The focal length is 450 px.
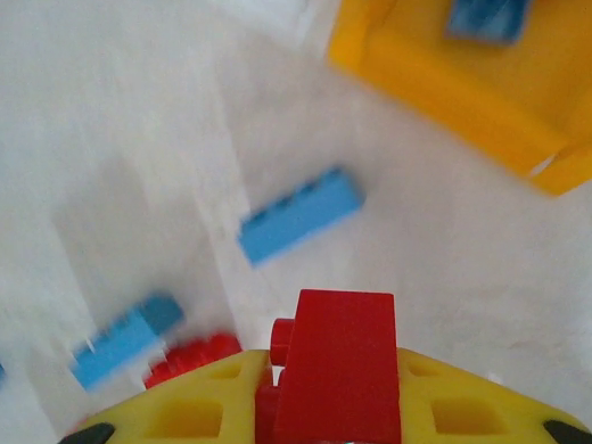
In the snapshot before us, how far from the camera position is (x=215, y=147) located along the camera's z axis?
0.254 meters

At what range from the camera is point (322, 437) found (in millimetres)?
67

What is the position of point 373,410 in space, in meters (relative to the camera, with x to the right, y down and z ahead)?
(0.012, 0.029, 0.070)

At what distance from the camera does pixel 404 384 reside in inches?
2.92

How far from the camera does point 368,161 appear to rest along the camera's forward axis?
0.772 ft

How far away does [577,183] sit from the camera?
0.548ft

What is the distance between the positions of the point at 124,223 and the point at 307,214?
0.413 ft

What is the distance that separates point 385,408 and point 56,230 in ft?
0.909

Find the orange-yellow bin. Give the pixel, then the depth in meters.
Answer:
(460, 90), 0.177 meters

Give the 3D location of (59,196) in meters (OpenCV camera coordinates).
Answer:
(-0.147, -0.016, 0.284)

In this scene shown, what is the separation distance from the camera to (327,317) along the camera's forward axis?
88mm

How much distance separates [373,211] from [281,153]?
59 millimetres

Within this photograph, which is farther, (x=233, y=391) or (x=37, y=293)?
(x=37, y=293)

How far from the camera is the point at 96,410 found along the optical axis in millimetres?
313

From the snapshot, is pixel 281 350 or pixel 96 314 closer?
pixel 281 350

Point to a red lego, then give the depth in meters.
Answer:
(340, 368), 0.077 meters

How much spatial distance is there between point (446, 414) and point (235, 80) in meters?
0.211

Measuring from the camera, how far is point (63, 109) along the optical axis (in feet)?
0.890
